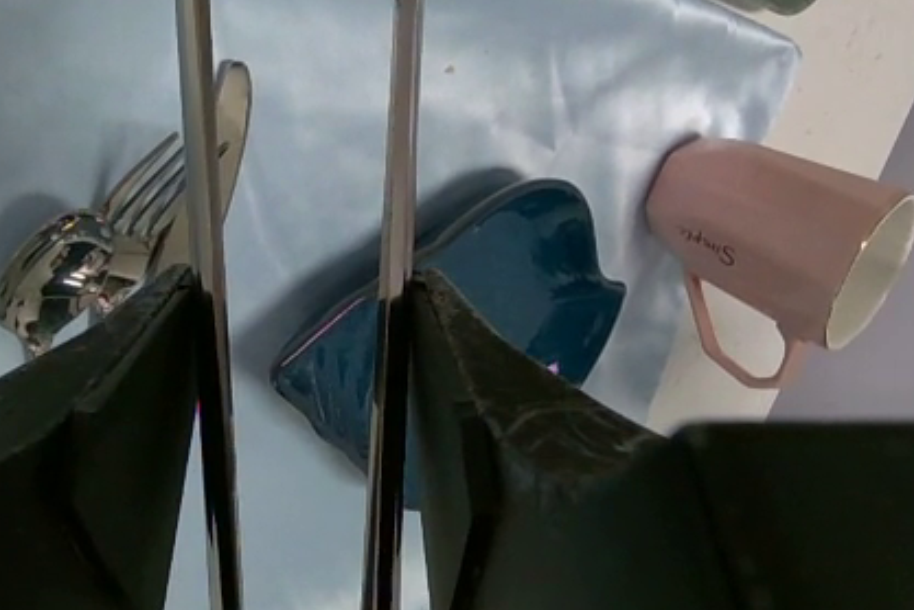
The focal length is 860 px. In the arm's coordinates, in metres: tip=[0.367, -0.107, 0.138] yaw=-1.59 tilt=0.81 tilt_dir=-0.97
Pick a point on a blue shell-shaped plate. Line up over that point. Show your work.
Blue shell-shaped plate: pixel (522, 255)
Going straight down, the gripper lands at: (35, 105)
Error right in the picture ≈ 0.199 m
Error up in the picture ≈ -0.113 m
Picture right, in the arm's axes = (cos(yaw), sin(yaw)) = (cos(-1.59), sin(-1.59)) = (-0.019, -1.000)
Picture up, in the arm's axes = (-sin(yaw), cos(yaw)) = (1.000, -0.019)
Move = error right × picture right + error up × picture up = 0.199 × (-0.019, -1.000) + (-0.113) × (1.000, -0.019) = (-0.117, -0.197) m
Goal = tip + move = (0.367, -0.107) + (-0.117, -0.197) = (0.250, -0.304) m
Length of the move = √((-0.117)² + (-0.197)²) = 0.229 m
Lined up already (within 0.02 m)? 0.229 ≥ 0.02, so no
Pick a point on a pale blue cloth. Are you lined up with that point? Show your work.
Pale blue cloth: pixel (573, 64)
Going straight down, the gripper lands at: (35, 105)
Error right in the picture ≈ 0.237 m
Error up in the picture ≈ -0.036 m (measured in the arm's xy plane; from this camera angle, the point appears above the landing spot)
Picture right, in the arm's axes = (cos(yaw), sin(yaw)) = (cos(-1.59), sin(-1.59)) = (-0.019, -1.000)
Picture up, in the arm's axes = (-sin(yaw), cos(yaw)) = (1.000, -0.019)
Move = error right × picture right + error up × picture up = 0.237 × (-0.019, -1.000) + (-0.036) × (1.000, -0.019) = (-0.041, -0.236) m
Goal = tip + move = (0.367, -0.107) + (-0.041, -0.236) = (0.326, -0.343) m
Length of the move = √((-0.041)² + (-0.236)²) = 0.240 m
Lined up (within 0.02 m)? 0.240 ≥ 0.02, so no
